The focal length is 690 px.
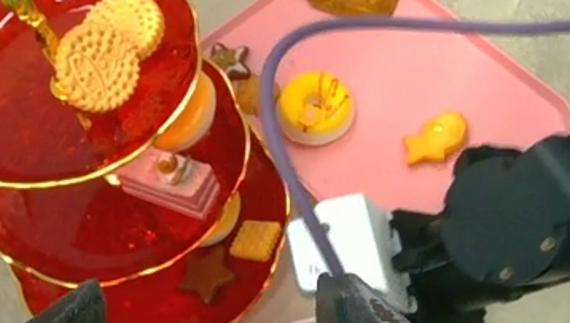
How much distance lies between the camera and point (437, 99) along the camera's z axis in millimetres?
620

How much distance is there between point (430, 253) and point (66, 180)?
0.20 meters

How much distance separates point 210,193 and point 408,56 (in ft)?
0.92

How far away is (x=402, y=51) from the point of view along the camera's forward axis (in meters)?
0.65

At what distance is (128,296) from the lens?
21.87 inches

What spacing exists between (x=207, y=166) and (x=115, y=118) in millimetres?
83

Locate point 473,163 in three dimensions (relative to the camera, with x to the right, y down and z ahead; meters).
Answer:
(0.084, 0.001, 0.311)

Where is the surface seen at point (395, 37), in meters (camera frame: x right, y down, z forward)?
(0.104, -0.117, 0.655)

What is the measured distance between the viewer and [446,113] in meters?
0.59

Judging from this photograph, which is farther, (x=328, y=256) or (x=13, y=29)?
(x=13, y=29)

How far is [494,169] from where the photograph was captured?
30.2 centimetres

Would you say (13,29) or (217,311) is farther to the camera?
(217,311)

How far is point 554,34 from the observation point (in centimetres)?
64.3

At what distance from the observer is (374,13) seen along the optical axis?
664 millimetres

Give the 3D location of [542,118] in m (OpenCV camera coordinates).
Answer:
(0.222, -0.037, 0.602)

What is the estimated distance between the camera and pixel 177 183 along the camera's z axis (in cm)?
43.8

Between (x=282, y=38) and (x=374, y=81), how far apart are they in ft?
0.33

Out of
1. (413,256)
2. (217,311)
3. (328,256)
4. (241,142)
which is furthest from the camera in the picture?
(217,311)

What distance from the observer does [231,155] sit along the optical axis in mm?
464

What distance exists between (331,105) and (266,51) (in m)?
0.10

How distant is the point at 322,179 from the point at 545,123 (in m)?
0.20

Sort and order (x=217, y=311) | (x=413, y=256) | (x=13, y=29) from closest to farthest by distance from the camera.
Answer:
1. (x=413, y=256)
2. (x=13, y=29)
3. (x=217, y=311)

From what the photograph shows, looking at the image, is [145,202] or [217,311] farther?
[217,311]
